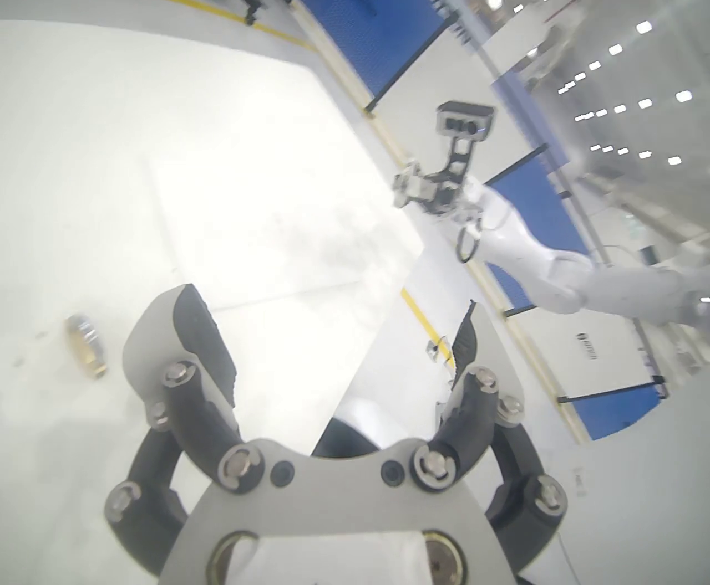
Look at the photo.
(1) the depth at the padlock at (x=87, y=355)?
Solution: The depth is 178 mm.
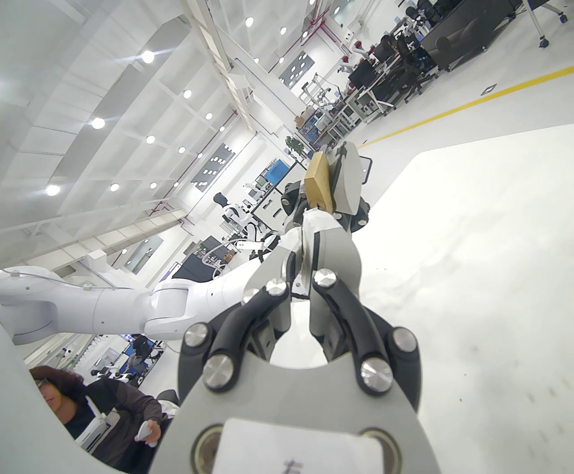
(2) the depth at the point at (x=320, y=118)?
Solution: The depth is 5857 mm.
